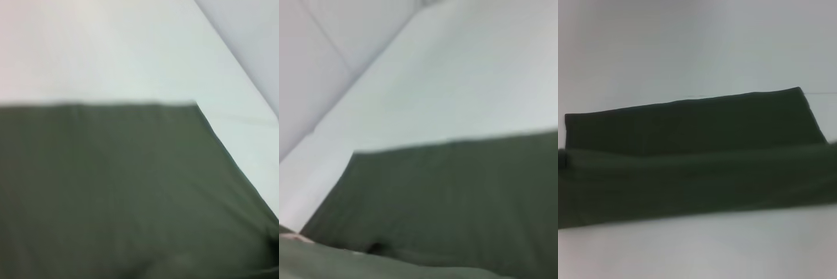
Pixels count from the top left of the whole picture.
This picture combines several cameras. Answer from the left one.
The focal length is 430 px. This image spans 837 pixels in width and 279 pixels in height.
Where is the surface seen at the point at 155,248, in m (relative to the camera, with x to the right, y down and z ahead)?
(0.016, 0.106, 0.421)

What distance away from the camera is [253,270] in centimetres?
50.0

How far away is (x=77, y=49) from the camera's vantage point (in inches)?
22.62

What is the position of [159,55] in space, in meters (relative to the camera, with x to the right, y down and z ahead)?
(0.033, -0.142, 0.737)

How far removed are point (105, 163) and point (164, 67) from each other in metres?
0.309

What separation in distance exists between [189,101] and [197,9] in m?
0.447

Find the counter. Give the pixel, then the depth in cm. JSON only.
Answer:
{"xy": [83, 41], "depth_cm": 59.7}

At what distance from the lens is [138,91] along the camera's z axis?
0.606m

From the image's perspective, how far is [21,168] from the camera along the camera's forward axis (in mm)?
379

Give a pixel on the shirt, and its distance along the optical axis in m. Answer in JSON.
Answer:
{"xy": [83, 212], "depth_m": 0.391}

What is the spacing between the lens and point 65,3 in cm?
63.3

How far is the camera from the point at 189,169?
55.4cm

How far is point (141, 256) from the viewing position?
1.322 feet

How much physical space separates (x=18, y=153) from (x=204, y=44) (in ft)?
2.066

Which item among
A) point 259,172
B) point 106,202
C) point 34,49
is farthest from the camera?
point 259,172

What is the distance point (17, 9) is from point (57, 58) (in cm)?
7.8

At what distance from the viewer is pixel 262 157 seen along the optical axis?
29.24 inches

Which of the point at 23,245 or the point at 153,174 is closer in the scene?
the point at 23,245

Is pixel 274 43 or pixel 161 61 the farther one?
pixel 274 43
